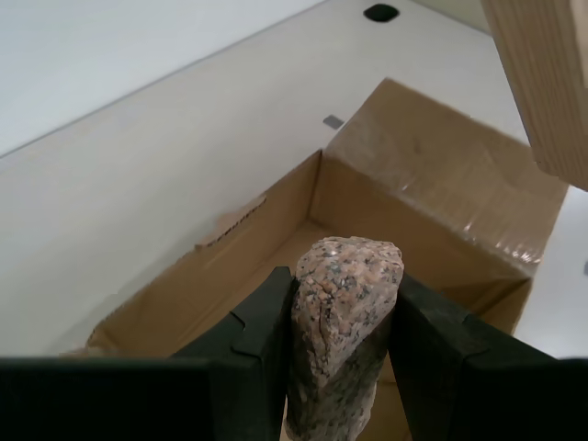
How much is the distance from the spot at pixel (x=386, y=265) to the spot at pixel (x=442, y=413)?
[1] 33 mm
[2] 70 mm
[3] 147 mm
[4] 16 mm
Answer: 1
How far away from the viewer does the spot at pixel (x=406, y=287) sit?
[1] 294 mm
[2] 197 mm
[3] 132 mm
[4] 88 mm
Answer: 4
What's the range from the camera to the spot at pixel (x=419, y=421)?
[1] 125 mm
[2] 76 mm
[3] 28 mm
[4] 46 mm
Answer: 2
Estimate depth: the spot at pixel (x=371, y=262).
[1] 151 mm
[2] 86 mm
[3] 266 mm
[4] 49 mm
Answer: 2
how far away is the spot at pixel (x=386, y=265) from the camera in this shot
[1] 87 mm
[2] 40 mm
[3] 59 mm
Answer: 1
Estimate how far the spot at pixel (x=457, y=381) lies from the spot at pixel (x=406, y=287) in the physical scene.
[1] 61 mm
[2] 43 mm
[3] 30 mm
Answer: 3
